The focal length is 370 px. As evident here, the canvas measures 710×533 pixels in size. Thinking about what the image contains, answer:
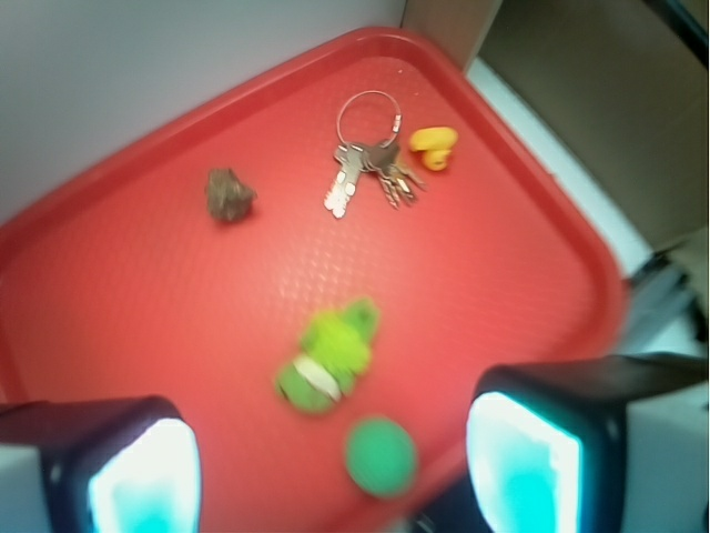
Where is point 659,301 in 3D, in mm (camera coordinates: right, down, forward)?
(239, 22, 252)

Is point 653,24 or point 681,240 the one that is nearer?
point 653,24

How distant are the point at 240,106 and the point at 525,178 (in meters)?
0.220

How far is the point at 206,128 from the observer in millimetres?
267

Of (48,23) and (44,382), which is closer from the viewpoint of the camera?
(48,23)

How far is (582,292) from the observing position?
0.255 m

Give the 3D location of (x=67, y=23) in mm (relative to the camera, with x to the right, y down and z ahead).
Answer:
(-152, -140, 184)

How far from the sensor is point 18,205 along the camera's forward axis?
9.67 inches

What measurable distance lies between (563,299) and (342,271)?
6.25 inches

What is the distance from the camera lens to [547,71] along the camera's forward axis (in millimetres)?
276

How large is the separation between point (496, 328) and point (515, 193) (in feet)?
0.338

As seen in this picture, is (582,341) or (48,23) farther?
(582,341)

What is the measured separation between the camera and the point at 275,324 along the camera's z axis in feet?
0.793

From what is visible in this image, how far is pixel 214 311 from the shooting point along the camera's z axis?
0.794ft

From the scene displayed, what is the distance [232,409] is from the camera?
0.752 feet

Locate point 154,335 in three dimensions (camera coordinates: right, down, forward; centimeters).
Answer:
(-12.0, 4.2, 23.7)

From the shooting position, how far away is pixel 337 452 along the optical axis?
0.738 ft

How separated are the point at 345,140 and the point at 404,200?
6.4cm

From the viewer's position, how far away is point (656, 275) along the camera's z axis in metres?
0.257

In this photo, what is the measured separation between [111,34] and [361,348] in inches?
9.37

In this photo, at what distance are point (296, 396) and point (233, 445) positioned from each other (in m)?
0.061
